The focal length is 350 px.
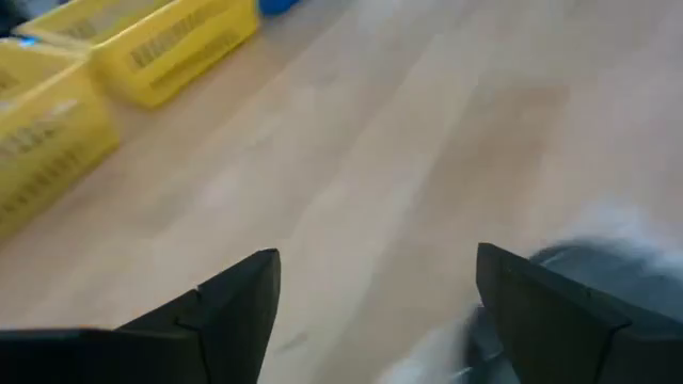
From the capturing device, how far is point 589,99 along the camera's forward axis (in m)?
0.183

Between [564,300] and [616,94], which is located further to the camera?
[616,94]

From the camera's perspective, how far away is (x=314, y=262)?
0.508ft

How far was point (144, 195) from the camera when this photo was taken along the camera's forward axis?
202mm

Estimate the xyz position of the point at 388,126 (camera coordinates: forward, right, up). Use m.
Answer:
(0.198, 0.026, 0.040)

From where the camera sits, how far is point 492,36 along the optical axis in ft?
0.772

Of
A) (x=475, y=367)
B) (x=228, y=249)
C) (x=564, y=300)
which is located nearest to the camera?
(x=564, y=300)

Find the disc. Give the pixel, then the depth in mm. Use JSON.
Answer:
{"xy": [608, 266], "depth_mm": 130}

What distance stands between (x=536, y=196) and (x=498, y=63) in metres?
0.105

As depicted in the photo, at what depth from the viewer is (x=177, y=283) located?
0.162m

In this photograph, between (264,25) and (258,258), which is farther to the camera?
(264,25)

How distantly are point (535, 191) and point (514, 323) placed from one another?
0.089 meters

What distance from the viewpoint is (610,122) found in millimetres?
170

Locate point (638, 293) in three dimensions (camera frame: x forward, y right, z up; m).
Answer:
(0.122, 0.105, -0.035)

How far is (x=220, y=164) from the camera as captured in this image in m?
0.205

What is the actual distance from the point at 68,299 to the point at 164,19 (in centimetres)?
18.0

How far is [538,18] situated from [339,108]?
0.156m

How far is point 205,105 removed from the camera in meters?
0.249
